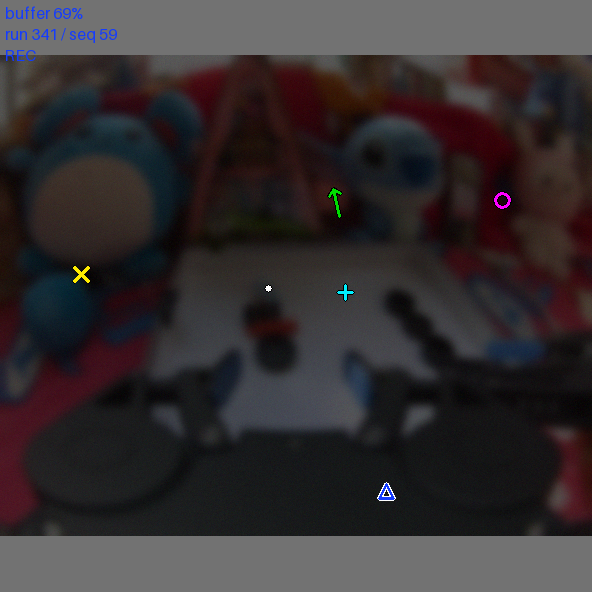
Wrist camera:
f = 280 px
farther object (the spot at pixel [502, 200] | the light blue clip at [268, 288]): the spot at pixel [502, 200]
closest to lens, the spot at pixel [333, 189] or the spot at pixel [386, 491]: the spot at pixel [386, 491]
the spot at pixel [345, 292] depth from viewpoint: 29.3cm
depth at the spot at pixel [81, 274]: 25.6cm
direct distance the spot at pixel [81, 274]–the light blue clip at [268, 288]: 22.8cm
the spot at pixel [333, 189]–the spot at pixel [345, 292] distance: 12.8cm
